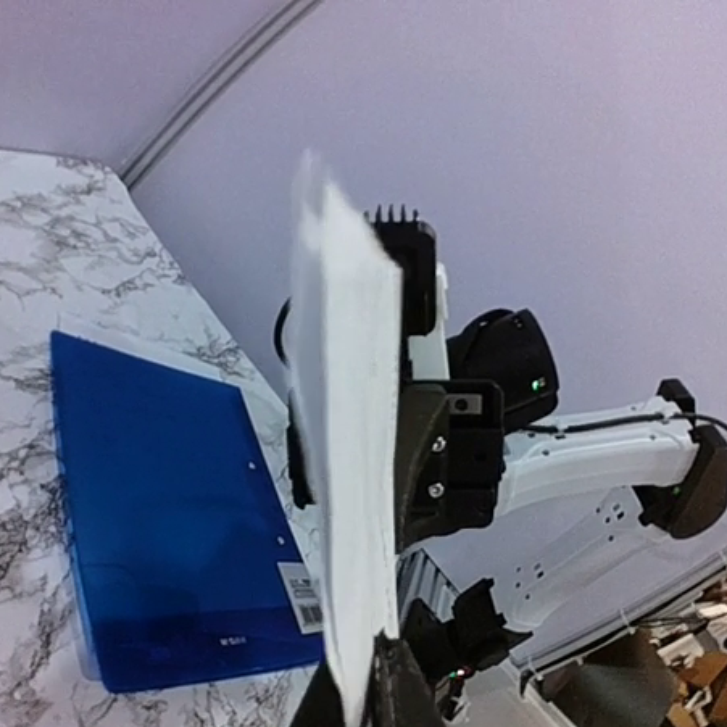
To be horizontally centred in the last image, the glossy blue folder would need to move right.
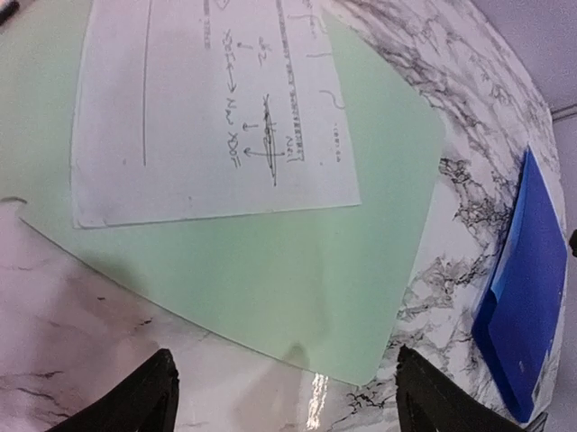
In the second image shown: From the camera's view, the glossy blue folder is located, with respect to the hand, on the right.
